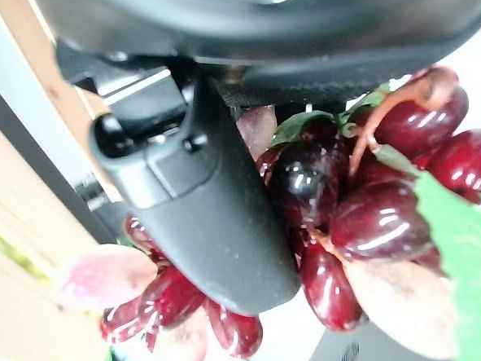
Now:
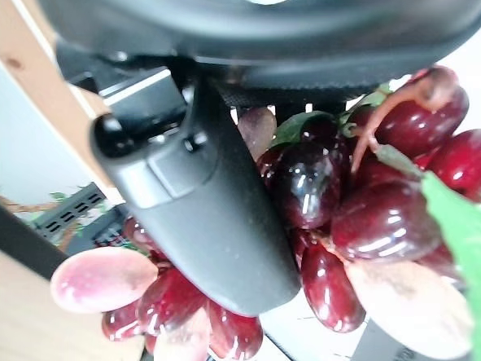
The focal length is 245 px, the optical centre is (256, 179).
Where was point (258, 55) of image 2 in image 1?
on the gripper
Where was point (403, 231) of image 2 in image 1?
moved
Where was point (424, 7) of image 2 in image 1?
on the gripper
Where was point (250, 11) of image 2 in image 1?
on the gripper
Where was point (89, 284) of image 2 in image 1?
moved
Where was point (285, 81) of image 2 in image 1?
on the gripper
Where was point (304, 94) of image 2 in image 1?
on the gripper
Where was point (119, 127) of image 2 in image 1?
on the gripper
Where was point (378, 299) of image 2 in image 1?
on the gripper
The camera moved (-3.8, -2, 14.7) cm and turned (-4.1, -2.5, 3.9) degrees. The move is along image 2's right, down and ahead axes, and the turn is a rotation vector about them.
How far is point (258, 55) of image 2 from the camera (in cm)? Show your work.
Match in image 1: it moves with the camera, so can't triangulate
Estimated depth ≈ 5.1 cm
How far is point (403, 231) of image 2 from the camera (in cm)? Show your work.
Match in image 1: it moved, so can't triangulate
Estimated depth ≈ 6.8 cm
